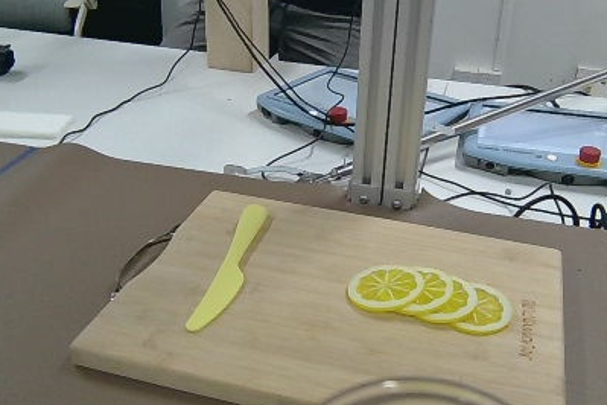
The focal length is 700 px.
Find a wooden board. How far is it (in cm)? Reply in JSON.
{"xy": [289, 344], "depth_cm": 49.0}
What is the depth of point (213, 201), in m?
0.657
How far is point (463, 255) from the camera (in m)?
0.597
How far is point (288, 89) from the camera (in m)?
1.183
